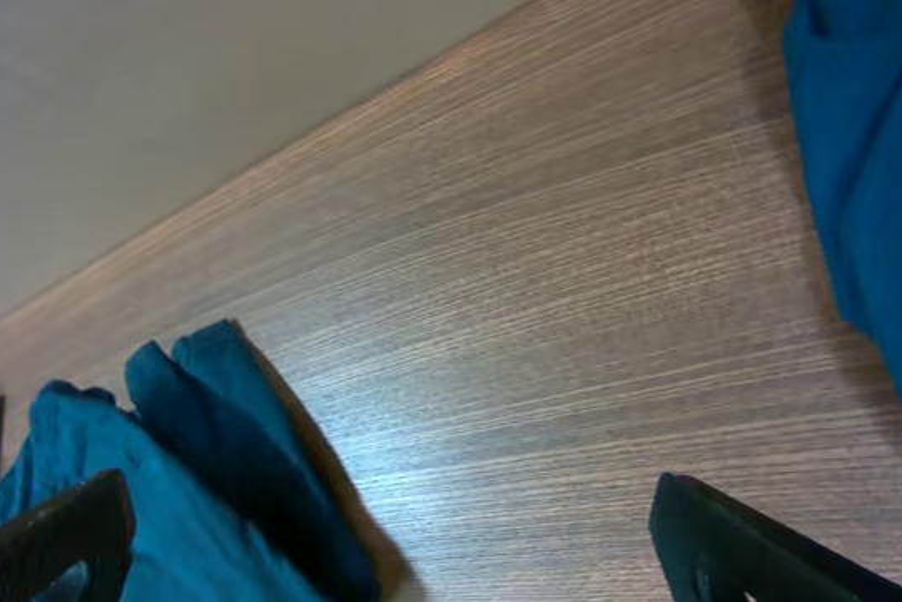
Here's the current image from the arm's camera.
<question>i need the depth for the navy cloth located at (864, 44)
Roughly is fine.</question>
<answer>Approx. 20 cm.</answer>
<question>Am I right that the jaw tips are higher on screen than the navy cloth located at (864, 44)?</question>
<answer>No.</answer>
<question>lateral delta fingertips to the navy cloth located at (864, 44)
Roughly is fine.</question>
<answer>Right by 17 cm.</answer>
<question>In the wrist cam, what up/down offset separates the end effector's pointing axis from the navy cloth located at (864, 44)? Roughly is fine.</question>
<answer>Up by 7 cm.</answer>
